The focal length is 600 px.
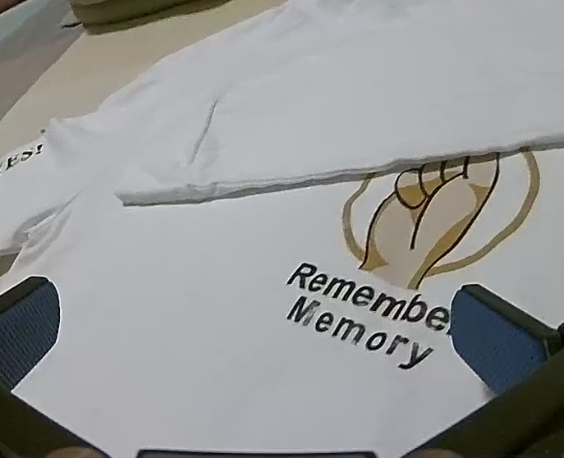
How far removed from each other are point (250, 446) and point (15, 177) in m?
0.317

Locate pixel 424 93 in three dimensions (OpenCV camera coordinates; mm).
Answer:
(66, -61, 273)

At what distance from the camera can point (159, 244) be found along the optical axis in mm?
286

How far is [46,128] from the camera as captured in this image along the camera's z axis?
1.501 ft

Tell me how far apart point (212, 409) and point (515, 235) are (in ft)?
0.387

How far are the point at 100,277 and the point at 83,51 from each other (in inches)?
14.40

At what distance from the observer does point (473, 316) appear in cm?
12.3

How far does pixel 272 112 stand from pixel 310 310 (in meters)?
0.139

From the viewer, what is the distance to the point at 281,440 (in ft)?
0.602

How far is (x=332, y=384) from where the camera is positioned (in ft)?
0.626

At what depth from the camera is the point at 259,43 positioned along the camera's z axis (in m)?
0.391

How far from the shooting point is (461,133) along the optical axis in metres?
0.241

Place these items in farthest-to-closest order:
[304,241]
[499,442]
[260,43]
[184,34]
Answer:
[184,34], [260,43], [304,241], [499,442]

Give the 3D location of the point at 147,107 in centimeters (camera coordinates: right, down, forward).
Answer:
(-9.0, -8.1, 39.8)

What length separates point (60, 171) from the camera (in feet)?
1.281

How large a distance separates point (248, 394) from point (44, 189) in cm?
24.7

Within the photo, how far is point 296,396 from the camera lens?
19.3 cm

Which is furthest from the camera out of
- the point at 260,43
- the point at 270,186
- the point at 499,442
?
the point at 260,43

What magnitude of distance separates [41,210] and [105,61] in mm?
208

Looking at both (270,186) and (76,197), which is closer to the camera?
(270,186)

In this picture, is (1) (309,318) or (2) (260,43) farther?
(2) (260,43)

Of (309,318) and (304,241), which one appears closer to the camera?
(309,318)

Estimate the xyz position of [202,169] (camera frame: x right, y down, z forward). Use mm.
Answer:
(-41, -30, 311)
